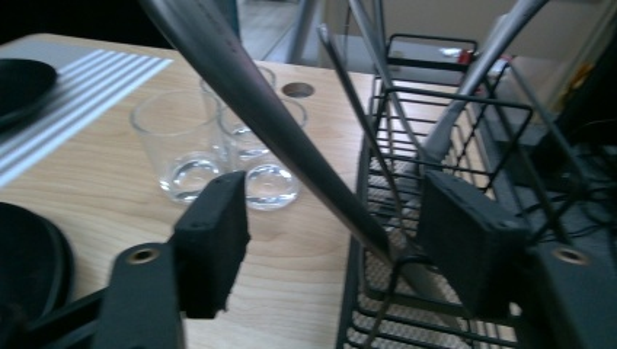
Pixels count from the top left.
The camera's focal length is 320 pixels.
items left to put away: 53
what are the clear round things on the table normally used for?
they're glasses, used for drinking.
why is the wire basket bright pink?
it's not pink, it's black
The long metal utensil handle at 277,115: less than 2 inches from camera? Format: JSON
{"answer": false}
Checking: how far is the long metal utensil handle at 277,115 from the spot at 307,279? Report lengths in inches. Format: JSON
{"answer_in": 7.7}
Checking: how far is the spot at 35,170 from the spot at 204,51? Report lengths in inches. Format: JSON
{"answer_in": 14.6}
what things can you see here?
glasses, a wire basket, metal utensils, black dishes, a striped mat and gripper fingers
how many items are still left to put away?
53 items
